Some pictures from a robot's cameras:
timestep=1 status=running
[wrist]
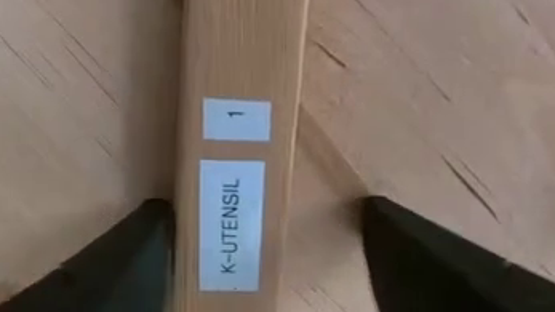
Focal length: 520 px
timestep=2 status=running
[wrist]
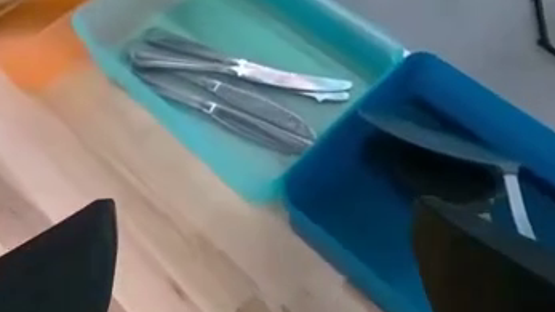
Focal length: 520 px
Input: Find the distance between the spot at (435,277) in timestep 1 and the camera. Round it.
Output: ~3 inches
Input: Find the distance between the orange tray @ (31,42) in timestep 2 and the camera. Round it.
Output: ~21 inches
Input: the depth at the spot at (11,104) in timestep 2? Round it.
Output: ~19 inches
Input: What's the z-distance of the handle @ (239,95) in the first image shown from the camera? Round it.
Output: ~3 inches
